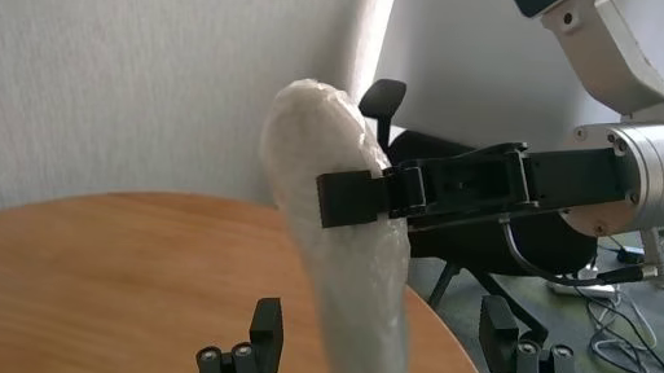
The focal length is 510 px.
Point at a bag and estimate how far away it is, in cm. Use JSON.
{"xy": [319, 132], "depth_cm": 18.7}
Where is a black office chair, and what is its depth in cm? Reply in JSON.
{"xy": [387, 100], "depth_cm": 123.9}
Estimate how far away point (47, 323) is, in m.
0.404
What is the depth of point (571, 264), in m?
1.050
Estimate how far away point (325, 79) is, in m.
1.203
